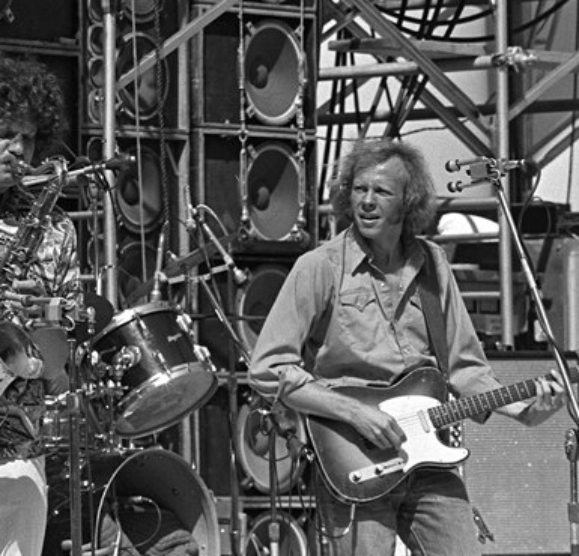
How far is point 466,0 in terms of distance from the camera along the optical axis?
21122mm

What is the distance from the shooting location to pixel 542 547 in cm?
1476

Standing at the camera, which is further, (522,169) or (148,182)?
(148,182)

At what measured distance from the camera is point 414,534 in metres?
10.8

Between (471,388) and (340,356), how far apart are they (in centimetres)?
41

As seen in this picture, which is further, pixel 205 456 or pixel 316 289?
pixel 205 456

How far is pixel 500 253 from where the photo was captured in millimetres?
16124

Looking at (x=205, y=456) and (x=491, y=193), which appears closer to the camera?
(x=205, y=456)

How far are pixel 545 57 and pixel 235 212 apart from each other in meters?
1.98

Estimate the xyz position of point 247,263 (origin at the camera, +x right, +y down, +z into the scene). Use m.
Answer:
(-0.19, -0.06, 16.30)

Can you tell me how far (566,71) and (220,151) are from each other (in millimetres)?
1850

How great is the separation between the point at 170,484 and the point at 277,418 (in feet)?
3.56

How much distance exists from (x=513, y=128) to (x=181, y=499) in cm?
779

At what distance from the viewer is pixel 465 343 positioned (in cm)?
1124

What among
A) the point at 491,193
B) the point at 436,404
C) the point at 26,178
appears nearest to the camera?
the point at 26,178

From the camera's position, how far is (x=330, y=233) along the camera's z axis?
1874 cm

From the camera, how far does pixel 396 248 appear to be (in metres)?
11.3

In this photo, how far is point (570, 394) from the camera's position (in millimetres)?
10967

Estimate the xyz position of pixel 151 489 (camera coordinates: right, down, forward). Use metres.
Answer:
(-0.52, 0.80, 13.98)

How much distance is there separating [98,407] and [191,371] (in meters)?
0.37

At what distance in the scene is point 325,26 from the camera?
2092 centimetres

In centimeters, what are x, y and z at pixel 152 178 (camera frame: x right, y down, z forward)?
(-60, -44, 1613)

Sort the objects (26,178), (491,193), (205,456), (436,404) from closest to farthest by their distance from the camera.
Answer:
(26,178) → (436,404) → (205,456) → (491,193)
